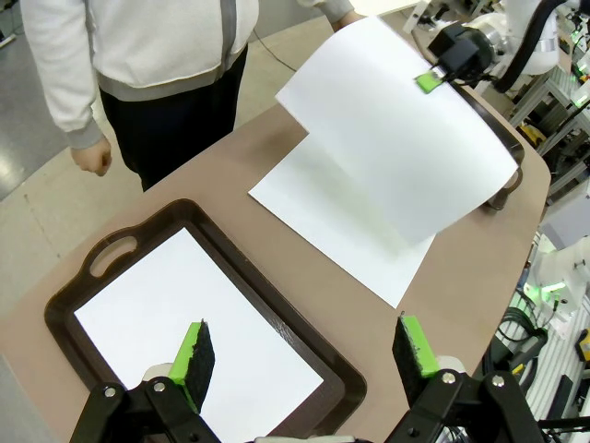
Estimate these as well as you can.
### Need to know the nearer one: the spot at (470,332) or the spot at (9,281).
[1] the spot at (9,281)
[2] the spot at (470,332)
2

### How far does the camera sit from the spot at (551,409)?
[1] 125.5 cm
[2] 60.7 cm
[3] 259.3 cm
2

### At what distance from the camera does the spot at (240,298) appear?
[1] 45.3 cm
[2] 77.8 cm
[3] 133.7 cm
1

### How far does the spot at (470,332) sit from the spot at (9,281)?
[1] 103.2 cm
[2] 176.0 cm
2

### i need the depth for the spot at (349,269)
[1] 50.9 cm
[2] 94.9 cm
1

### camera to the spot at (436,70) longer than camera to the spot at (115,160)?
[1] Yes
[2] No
2

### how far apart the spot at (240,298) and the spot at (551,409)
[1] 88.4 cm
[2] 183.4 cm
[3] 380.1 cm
1

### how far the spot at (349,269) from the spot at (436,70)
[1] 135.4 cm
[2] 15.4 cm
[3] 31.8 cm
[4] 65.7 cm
3

